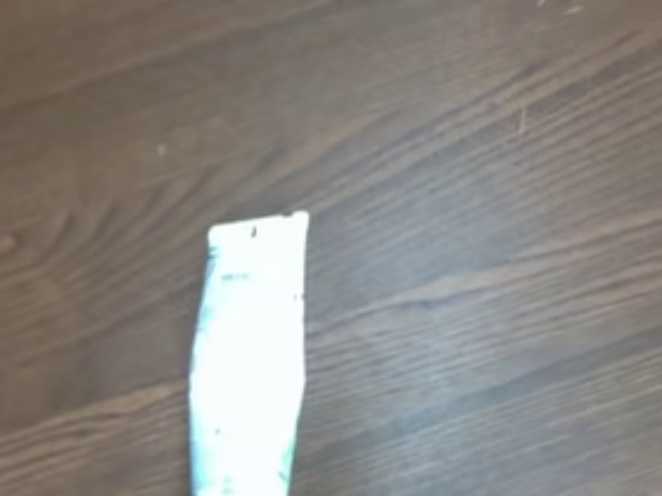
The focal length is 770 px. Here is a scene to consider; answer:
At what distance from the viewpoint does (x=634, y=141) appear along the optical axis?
506mm

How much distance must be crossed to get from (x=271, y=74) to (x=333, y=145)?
68mm

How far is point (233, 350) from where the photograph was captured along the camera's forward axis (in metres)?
0.448

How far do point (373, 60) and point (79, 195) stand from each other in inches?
8.58

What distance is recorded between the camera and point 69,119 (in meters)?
0.530

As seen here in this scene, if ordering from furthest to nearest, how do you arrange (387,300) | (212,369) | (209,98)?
(209,98) > (387,300) > (212,369)

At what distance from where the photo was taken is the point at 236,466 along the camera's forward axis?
16.70 inches

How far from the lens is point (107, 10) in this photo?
1.810 ft

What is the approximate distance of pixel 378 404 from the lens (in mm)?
469

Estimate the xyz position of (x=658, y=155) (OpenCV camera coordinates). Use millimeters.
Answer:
(218, -62, 502)

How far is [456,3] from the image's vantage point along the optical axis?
0.540 meters

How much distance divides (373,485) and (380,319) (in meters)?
0.099

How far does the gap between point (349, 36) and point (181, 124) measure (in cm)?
13.1

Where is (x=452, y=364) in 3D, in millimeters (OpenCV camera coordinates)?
(75, 71, 473)

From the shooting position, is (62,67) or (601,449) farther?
(62,67)

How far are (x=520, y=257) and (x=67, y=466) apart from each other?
306 mm

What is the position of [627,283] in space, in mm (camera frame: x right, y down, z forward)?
(188, 22, 481)

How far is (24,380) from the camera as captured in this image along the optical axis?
484 millimetres

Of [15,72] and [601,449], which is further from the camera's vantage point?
[15,72]

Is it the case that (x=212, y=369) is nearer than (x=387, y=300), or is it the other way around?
(x=212, y=369)

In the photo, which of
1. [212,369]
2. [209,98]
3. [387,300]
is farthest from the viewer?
[209,98]

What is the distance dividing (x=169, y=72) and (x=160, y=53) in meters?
0.016

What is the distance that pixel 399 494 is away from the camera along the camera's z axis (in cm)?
45.5
